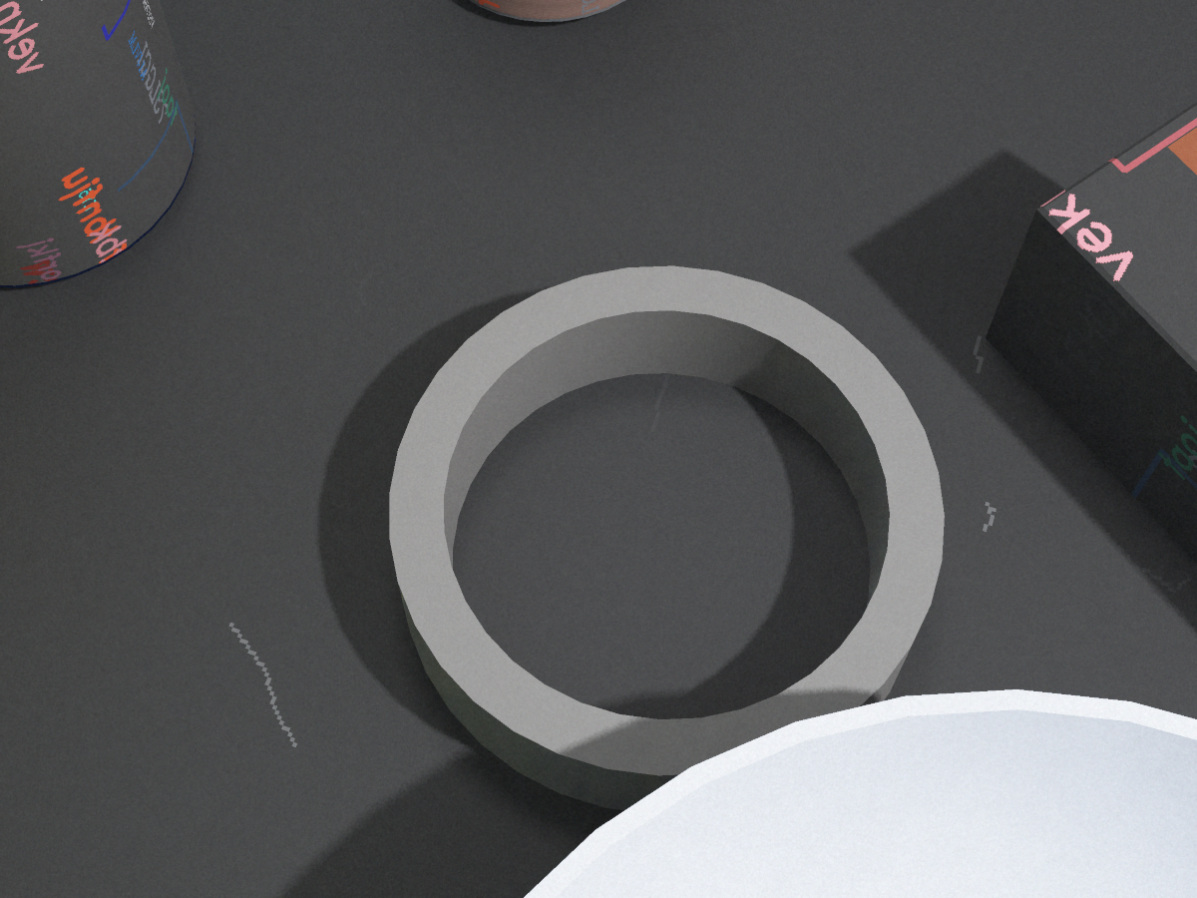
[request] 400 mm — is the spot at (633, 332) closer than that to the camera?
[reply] Yes
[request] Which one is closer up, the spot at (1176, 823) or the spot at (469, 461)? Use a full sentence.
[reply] Weighing the spot at (1176, 823) against the spot at (469, 461) for camera distance, the nearer is the spot at (1176, 823).
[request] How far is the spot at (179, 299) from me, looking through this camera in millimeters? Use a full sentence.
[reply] From the lens, the spot at (179, 299) is about 365 mm away.
